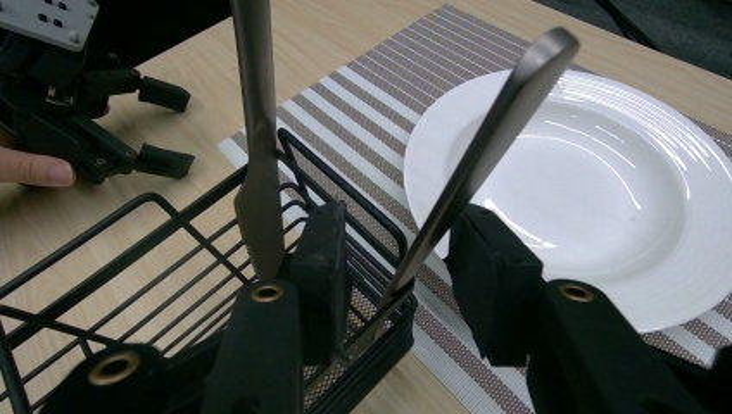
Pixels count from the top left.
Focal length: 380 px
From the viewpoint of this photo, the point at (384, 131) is 32.7 cm away.
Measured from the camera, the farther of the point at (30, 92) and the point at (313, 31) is the point at (313, 31).
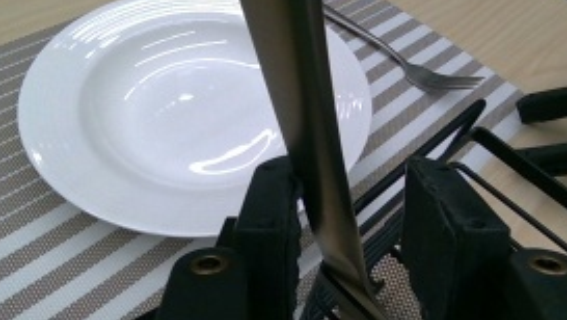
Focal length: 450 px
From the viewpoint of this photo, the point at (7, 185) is 27.5 cm away.
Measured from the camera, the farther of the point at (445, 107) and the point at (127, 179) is the point at (445, 107).
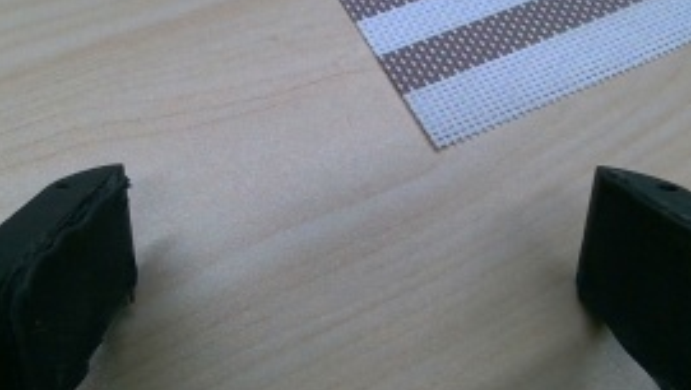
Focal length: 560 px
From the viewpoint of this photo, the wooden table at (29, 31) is 12.4 cm away.
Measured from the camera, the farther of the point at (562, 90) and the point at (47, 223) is the point at (562, 90).
